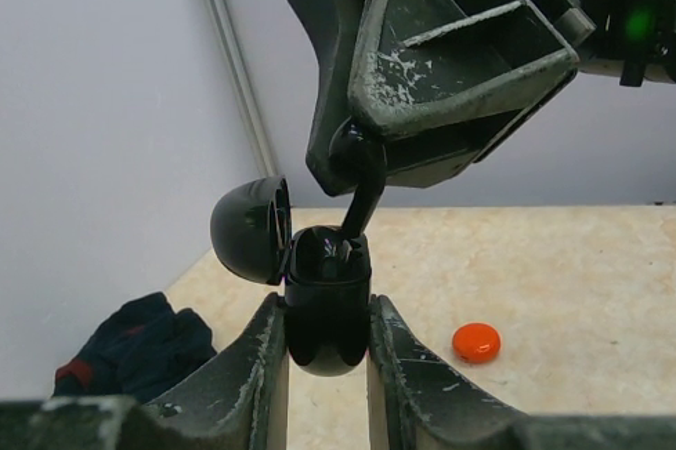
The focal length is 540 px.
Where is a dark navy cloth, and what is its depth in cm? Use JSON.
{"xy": [149, 345], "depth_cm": 60.7}
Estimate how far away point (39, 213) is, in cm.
65.3
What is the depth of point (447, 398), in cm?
8.3
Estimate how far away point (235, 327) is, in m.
0.707
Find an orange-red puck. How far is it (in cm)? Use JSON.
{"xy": [476, 341], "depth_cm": 55.1}
